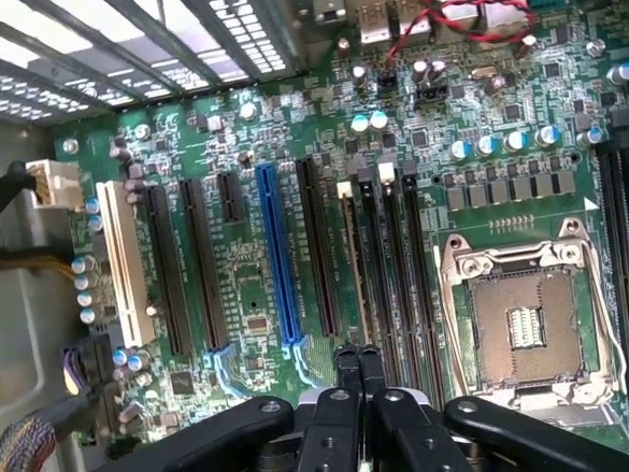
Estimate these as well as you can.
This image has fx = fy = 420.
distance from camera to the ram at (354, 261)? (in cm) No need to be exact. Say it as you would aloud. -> Twenty-one centimetres
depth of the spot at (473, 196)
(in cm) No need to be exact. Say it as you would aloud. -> Twenty centimetres
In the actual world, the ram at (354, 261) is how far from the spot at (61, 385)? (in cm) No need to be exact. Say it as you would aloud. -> Sixteen centimetres
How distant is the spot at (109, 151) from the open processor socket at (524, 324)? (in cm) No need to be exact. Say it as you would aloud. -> Twenty-three centimetres
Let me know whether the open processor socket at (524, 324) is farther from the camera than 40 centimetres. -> No
